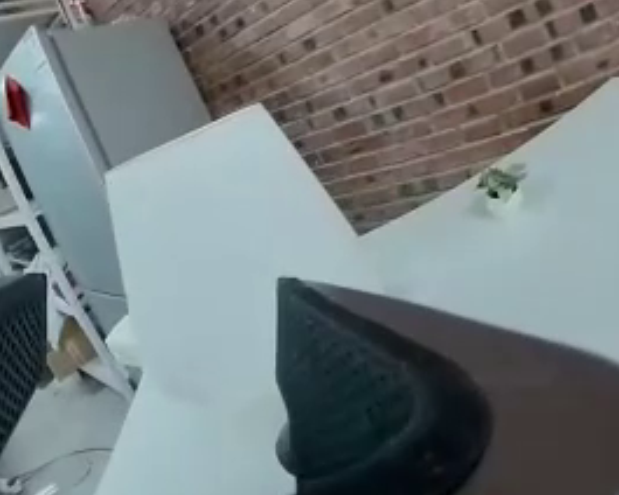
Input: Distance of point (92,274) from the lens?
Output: Point (92,274) is at a depth of 112.8 cm.
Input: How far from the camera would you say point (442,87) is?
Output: As far as I can tell, point (442,87) is 98.7 cm from the camera.
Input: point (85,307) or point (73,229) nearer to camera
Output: Between point (85,307) and point (73,229), the one that comes first in depth is point (73,229).
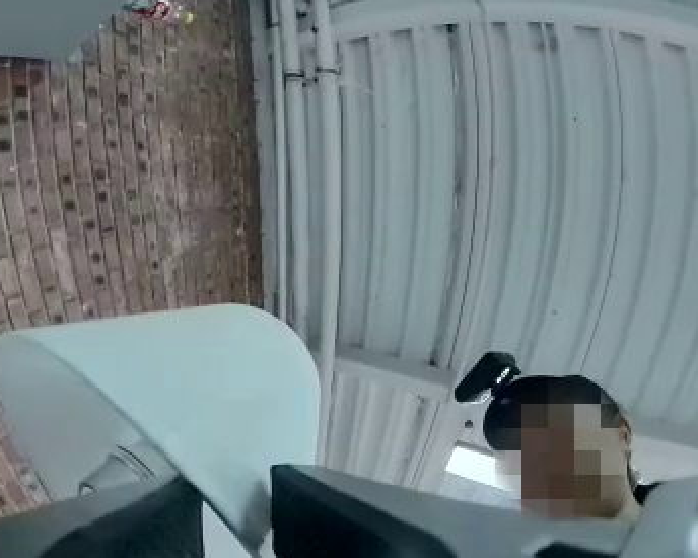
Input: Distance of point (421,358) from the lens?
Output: Point (421,358) is at a depth of 200.8 cm.
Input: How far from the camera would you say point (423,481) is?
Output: As far as I can tell, point (423,481) is 213.3 cm from the camera.
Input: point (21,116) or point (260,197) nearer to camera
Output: Between point (21,116) and point (260,197), the one that comes first in depth is point (21,116).
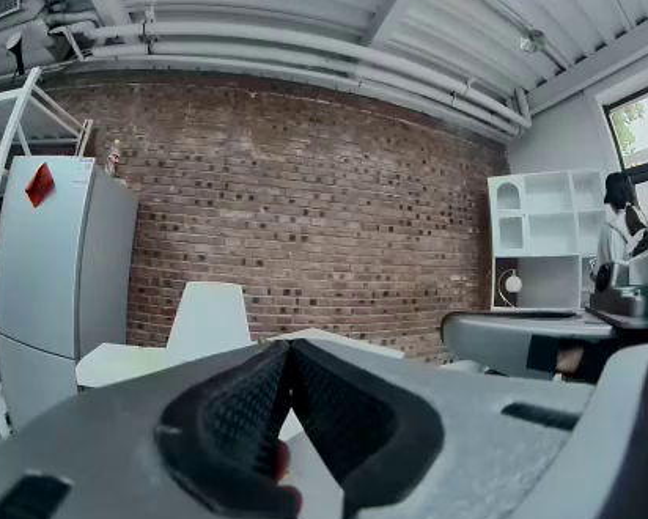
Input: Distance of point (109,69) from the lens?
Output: Point (109,69) is at a depth of 107.1 cm.
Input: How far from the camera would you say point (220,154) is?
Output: As far as I can tell, point (220,154) is 140.8 cm from the camera.
